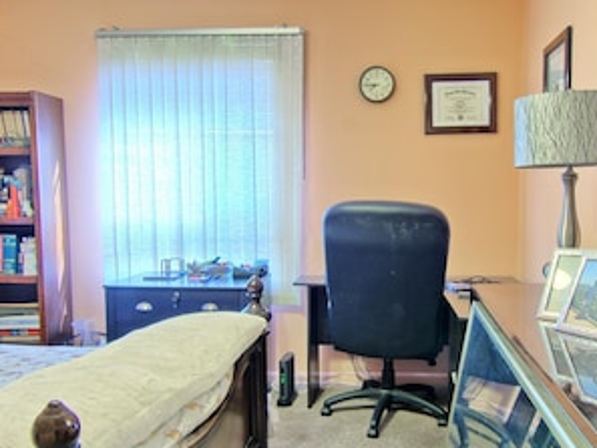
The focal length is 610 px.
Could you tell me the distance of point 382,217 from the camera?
276 cm

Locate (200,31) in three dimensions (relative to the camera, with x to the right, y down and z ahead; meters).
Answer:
(-0.56, -1.15, 3.76)

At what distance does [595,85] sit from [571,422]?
6.06 ft

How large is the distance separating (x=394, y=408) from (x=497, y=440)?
74.3 inches

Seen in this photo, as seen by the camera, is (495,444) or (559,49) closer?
(495,444)

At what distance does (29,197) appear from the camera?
373 centimetres

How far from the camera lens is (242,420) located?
2301 mm

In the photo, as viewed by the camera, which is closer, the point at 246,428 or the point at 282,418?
the point at 246,428

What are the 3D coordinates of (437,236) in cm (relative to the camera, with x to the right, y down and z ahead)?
(65, 6, 274)

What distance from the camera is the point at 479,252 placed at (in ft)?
12.1

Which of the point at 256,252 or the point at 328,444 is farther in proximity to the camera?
the point at 256,252

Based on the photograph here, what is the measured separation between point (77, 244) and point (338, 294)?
6.19 ft

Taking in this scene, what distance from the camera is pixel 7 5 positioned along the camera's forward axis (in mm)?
3977

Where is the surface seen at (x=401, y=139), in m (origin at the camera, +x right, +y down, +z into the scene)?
(0.65, -0.52, 3.72)

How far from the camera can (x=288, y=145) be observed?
3.73 m

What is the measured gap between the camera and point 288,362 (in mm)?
3531

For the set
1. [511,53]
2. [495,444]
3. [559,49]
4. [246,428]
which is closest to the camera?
[495,444]

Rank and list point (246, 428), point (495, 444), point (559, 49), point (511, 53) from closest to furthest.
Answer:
1. point (495, 444)
2. point (246, 428)
3. point (559, 49)
4. point (511, 53)

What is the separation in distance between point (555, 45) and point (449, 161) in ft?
3.34

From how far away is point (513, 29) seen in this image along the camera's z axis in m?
3.60

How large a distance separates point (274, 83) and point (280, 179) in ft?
1.91

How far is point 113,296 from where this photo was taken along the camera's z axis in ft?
11.8

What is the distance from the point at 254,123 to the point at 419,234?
1.46 m
